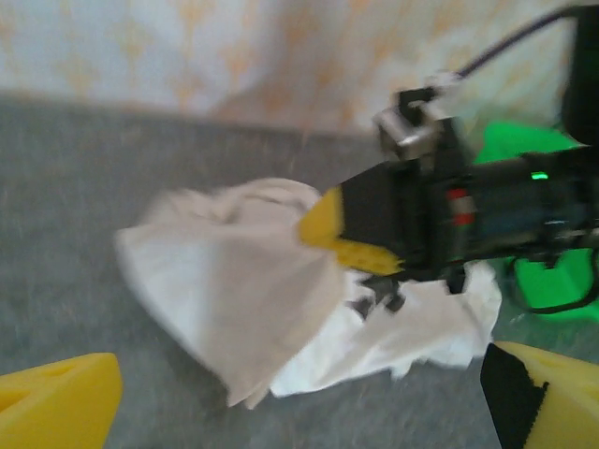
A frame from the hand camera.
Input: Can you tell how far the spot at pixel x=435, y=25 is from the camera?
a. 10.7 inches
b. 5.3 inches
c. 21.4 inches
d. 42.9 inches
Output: c
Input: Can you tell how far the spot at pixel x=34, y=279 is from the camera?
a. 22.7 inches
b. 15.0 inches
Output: b
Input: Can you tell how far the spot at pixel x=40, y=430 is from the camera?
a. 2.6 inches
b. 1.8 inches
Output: a
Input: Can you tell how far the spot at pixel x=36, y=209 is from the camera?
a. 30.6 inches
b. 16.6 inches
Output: b
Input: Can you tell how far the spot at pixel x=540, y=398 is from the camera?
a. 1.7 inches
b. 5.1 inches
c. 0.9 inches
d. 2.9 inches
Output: d
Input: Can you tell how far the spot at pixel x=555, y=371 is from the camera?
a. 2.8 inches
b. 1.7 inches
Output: a
